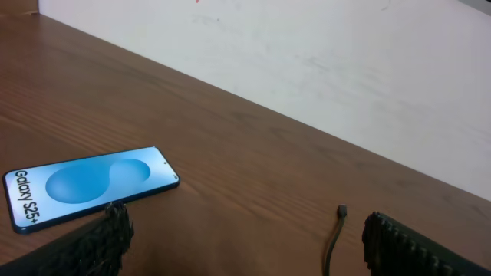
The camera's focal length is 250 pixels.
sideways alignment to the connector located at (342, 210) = 15 centimetres right
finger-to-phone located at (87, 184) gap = 24 centimetres
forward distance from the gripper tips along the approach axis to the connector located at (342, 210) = 23 centimetres
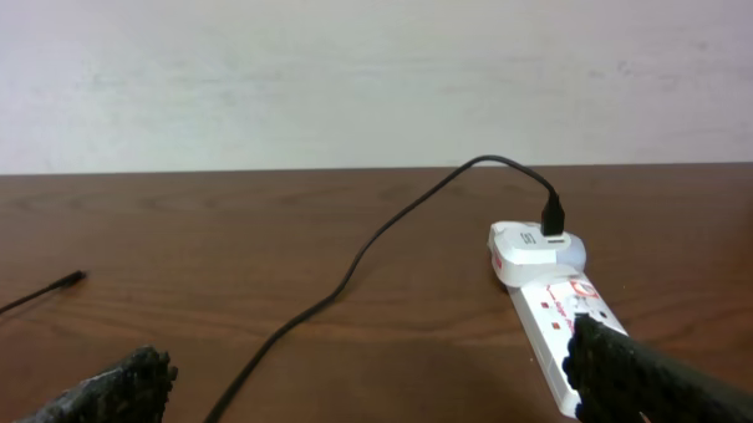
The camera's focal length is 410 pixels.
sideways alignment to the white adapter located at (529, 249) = 14 centimetres right
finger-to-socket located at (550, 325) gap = 24 centimetres
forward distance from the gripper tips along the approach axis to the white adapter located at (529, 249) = 21 centimetres
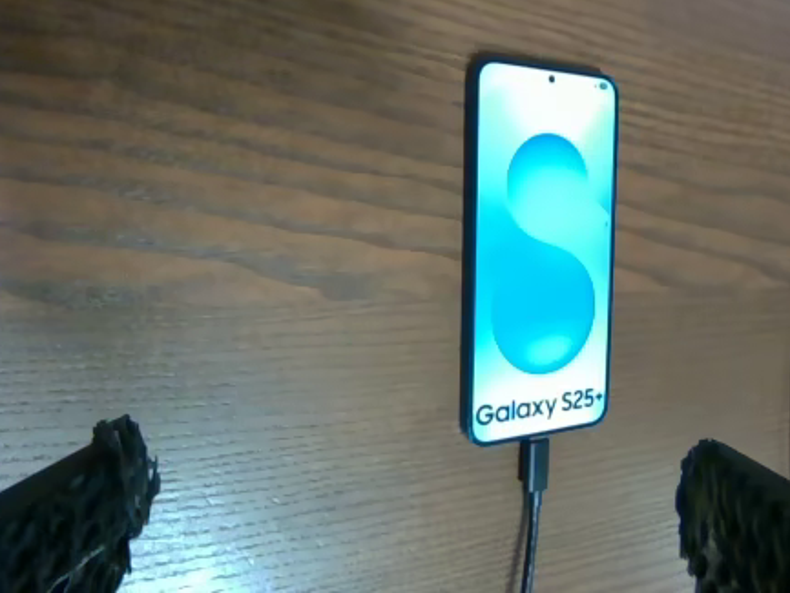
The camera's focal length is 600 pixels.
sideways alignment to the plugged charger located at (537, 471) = 5 centimetres right
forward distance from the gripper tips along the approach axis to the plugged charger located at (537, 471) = 12 centimetres
